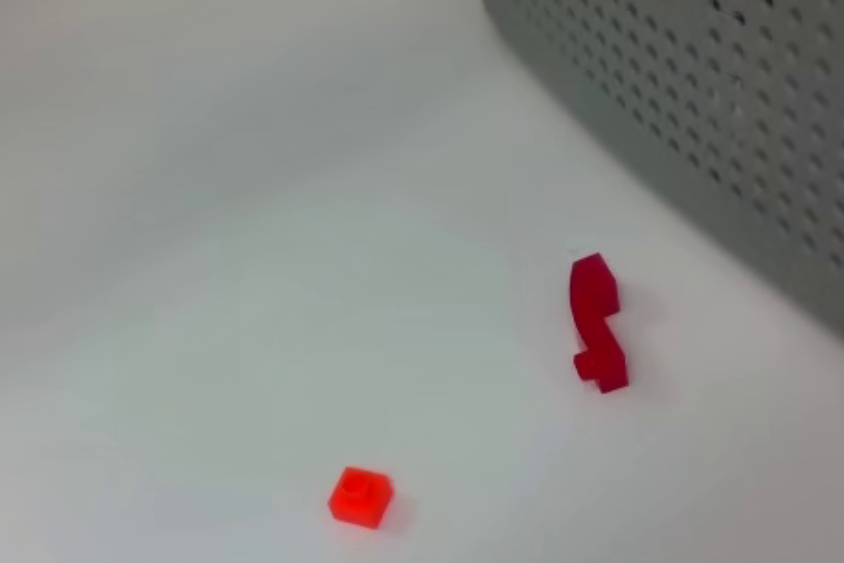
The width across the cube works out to 1.8 cm.
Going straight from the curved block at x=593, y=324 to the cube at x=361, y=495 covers 9.5 cm.
